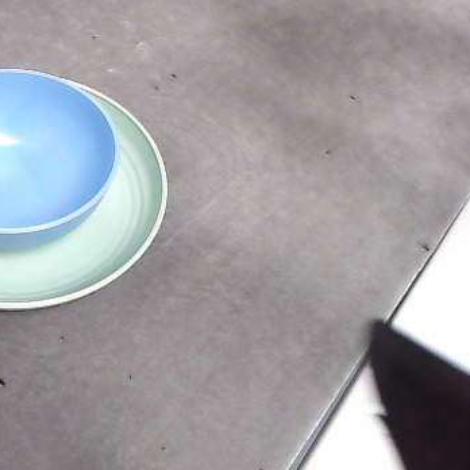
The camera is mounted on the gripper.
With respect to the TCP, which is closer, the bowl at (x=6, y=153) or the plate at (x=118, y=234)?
plate
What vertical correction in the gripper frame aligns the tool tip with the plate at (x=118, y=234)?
0.102 m down
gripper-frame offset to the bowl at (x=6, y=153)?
0.108 m left, then 0.057 m down, then 0.319 m forward
